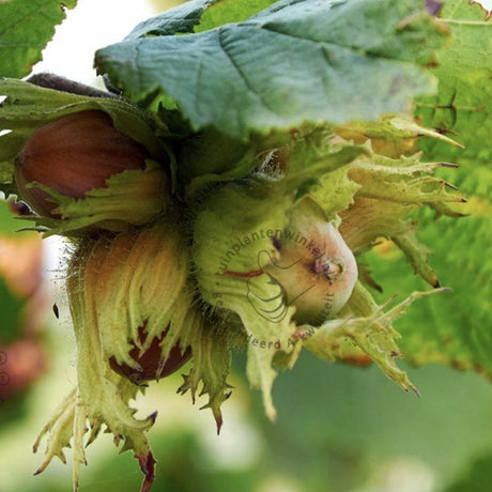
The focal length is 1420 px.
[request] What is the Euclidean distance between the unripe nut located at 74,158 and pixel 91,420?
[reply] 3.7 cm.
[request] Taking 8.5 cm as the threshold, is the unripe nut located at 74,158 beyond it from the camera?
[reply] Yes.
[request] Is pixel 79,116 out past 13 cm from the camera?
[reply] Yes.
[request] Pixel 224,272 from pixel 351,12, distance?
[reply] 4.0 cm.
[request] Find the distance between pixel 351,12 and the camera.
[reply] 18.6 cm.
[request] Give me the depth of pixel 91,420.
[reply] 19.7 cm.
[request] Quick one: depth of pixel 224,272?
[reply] 19.7 cm.
